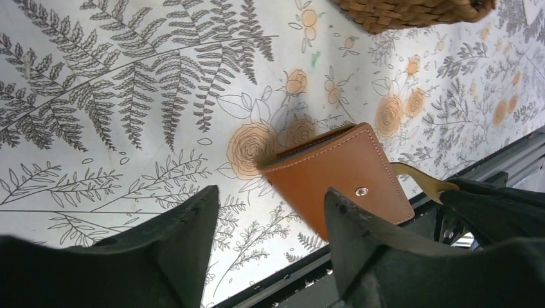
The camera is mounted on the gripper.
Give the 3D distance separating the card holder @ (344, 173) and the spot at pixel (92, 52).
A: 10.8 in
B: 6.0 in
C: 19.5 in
B

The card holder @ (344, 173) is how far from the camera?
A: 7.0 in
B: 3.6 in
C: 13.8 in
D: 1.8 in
A

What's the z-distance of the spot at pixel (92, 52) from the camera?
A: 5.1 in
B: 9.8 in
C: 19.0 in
A

